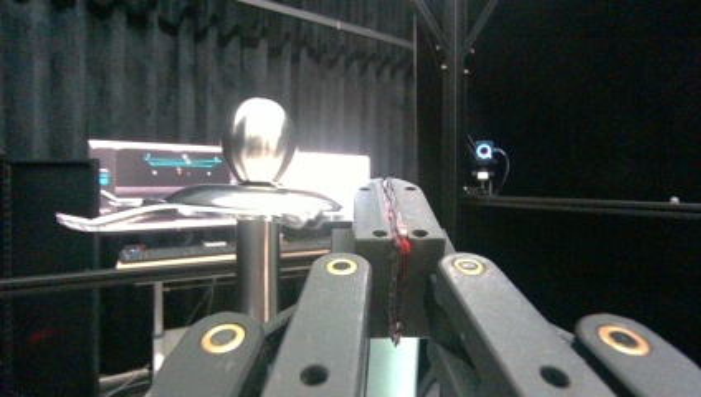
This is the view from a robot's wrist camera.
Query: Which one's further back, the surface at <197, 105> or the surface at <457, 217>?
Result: the surface at <197, 105>
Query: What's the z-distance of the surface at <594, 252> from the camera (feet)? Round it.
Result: 3 ft
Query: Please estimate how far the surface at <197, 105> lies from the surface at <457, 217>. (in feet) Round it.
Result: 5 ft
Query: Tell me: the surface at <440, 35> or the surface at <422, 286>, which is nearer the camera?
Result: the surface at <422, 286>
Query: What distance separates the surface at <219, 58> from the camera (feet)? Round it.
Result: 6 ft
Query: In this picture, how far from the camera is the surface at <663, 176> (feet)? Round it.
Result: 3 ft
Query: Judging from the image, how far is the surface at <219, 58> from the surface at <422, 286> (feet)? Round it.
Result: 7 ft
